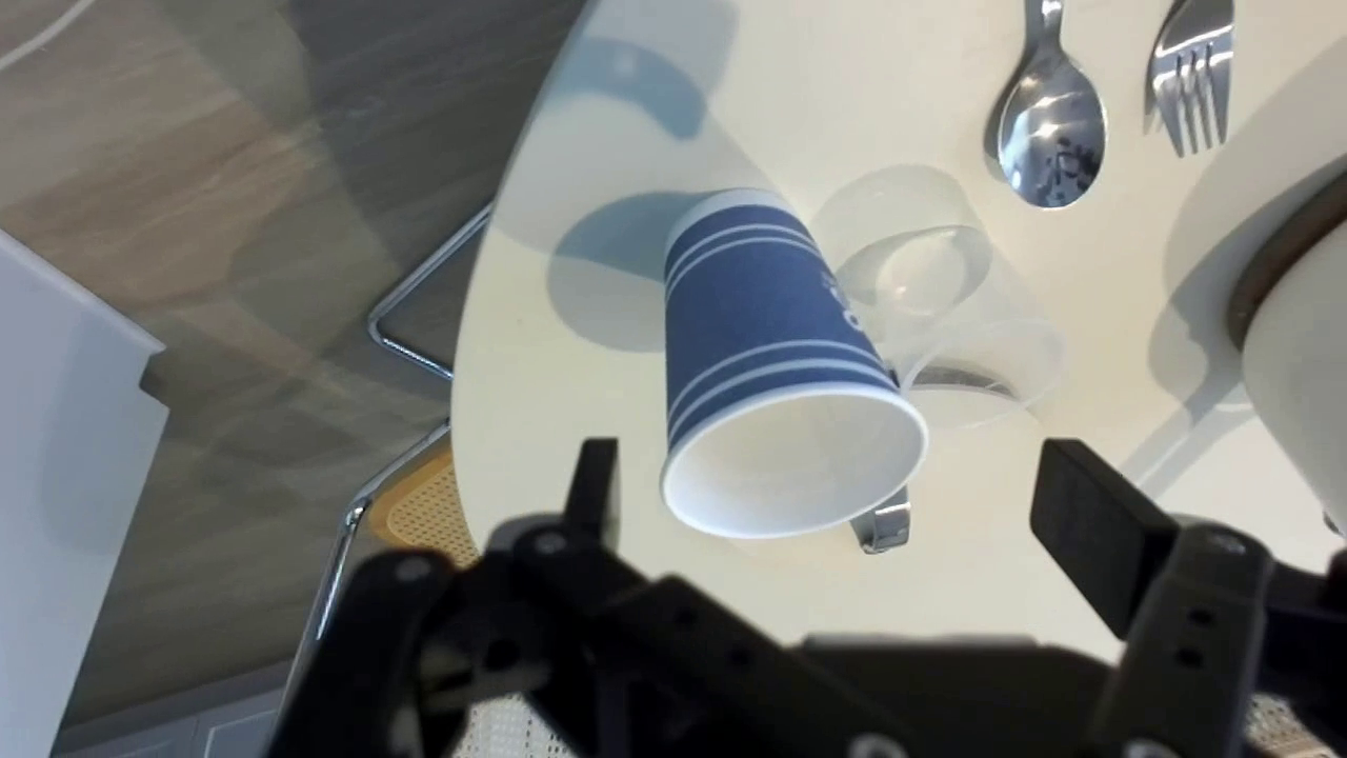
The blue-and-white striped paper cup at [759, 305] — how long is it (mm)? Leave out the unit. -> 125
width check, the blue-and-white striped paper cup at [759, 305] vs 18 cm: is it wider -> nope
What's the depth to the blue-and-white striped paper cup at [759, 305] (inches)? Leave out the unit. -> 10.3
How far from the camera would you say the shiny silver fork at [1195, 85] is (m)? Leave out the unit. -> 0.288
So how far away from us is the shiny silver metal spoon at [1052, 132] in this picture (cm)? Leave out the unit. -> 28.7
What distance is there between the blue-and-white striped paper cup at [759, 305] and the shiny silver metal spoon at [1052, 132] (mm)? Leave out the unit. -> 132
